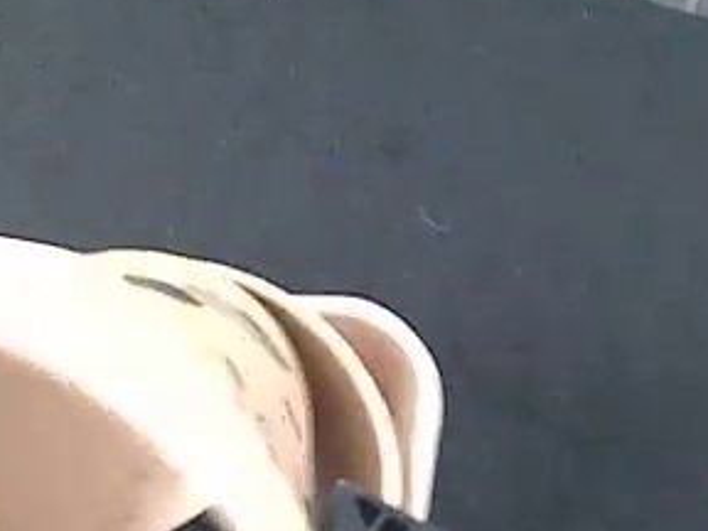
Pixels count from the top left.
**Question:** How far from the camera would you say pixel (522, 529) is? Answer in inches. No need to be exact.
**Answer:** 13 inches

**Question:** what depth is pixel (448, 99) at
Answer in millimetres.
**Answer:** 368 millimetres

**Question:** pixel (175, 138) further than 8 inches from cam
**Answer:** yes

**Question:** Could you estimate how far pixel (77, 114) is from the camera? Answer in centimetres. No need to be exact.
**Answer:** 36 centimetres

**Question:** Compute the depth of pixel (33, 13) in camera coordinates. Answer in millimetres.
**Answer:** 372 millimetres

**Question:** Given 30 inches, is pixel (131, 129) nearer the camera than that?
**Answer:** yes

